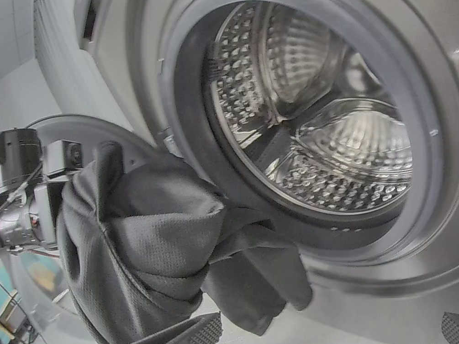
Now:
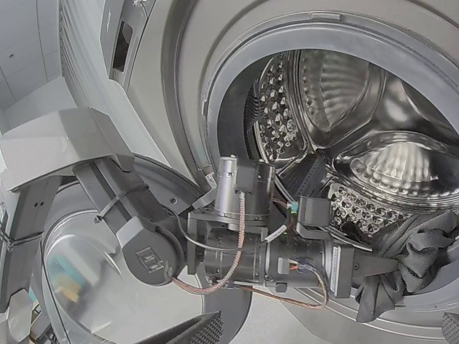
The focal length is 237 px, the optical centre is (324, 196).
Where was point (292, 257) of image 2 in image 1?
moved
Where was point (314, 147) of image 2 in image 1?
[279, 119]
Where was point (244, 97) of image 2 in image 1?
[199, 56]
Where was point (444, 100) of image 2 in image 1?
[355, 35]
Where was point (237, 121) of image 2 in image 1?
[194, 81]
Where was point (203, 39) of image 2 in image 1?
[161, 2]
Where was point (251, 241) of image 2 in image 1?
moved
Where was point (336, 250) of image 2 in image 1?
moved
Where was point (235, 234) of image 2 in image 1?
moved
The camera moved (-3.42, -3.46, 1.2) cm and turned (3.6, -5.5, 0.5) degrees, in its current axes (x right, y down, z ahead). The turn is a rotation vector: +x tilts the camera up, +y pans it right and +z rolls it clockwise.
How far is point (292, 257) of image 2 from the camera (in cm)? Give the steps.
In image 1: it moved, so can't triangulate
Depth: about 21.6 cm
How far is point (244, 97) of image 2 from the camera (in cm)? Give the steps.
In image 1: (199, 56)
Lens distortion: too large to triangulate
Depth: about 23.8 cm
